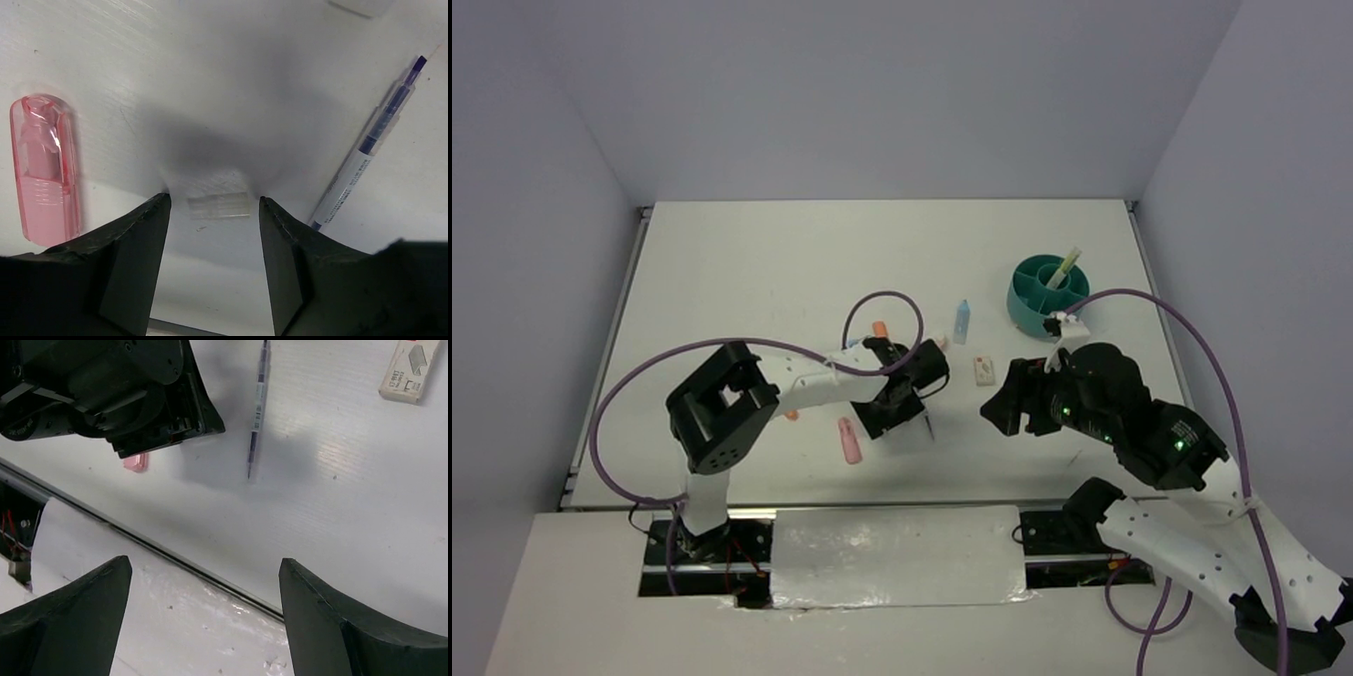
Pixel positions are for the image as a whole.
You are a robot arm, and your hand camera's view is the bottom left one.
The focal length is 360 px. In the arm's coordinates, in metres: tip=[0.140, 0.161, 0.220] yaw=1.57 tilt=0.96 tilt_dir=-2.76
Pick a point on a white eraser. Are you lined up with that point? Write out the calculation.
White eraser: pixel (413, 363)
Spot straight below the gripper: (319, 539)
Offset right in the image ≈ 0.078 m
Offset up in the image ≈ 0.143 m
Image right, in the arm's axes = (cos(yaw), sin(yaw)) = (cos(1.57), sin(1.57)) = (0.001, 1.000)
Image up, in the arm's axes = (-sin(yaw), cos(yaw)) = (-1.000, 0.001)
Move = offset right * image right + offset up * image up = 0.078 * (0.001, 1.000) + 0.143 * (-1.000, 0.001) = (-0.143, 0.078) m
Goal = tip + move = (0.140, 0.161) + (-0.143, 0.078) = (-0.003, 0.239) m
Length of the move = sqrt((-0.143)^2 + 0.078^2) = 0.163 m
Lined up (within 0.02 m)? 0.163 >= 0.02, so no
